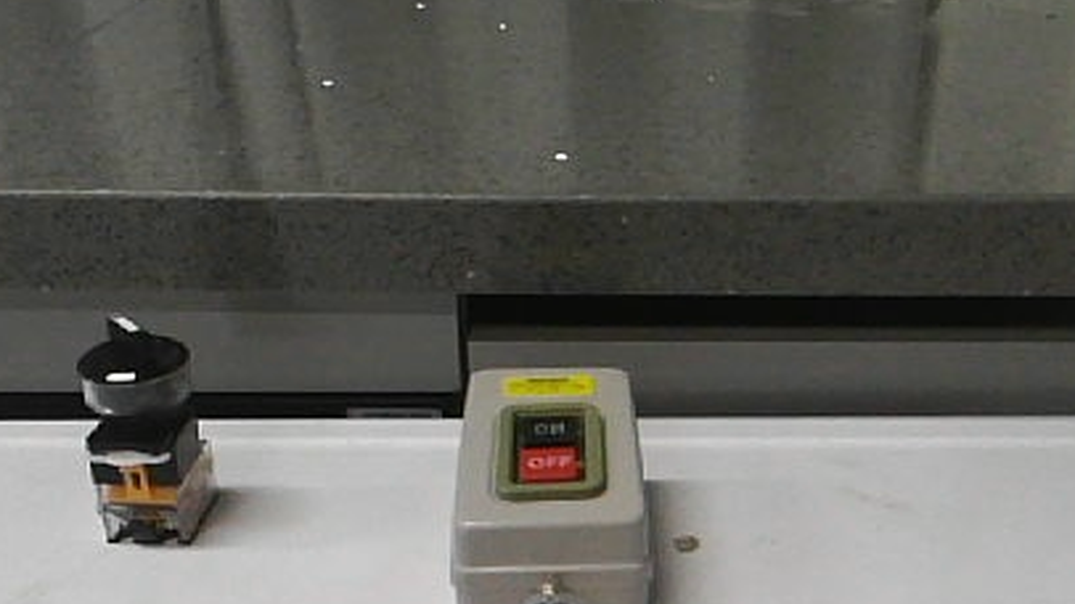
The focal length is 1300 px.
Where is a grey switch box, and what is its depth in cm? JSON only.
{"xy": [552, 565], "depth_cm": 37.8}
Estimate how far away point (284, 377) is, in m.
0.529
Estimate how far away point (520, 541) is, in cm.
37.5
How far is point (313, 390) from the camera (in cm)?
53.3
